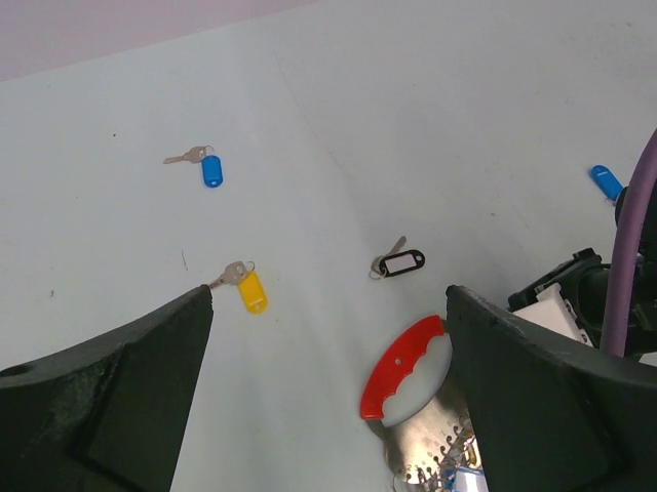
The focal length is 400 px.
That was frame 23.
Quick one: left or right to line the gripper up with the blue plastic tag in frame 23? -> Left
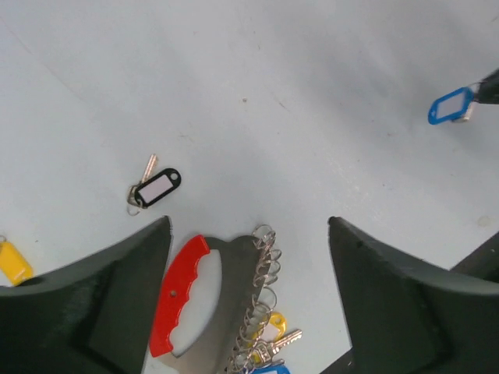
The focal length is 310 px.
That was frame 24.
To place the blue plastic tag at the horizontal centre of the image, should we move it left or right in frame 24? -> Left
